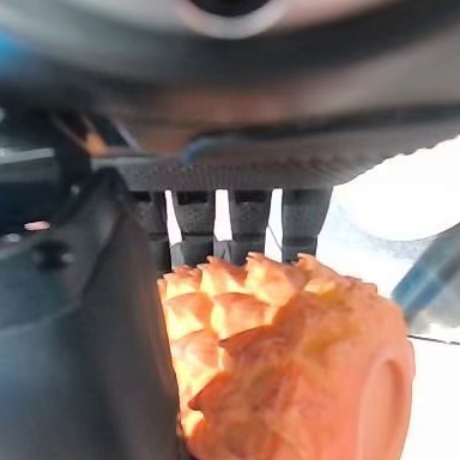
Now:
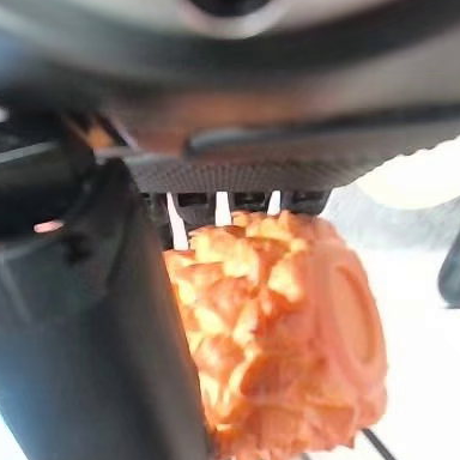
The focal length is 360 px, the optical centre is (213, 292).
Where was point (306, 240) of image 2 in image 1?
moved
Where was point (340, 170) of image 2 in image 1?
on the gripper
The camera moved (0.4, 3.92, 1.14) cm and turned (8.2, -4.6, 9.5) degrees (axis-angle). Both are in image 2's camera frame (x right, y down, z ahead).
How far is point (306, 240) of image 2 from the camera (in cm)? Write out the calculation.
In image 1: it moved, so can't triangulate
Depth ~ 10.9 cm
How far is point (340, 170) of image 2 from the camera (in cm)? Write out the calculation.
In image 1: it moves with the camera, so can't triangulate
Depth ~ 8.2 cm
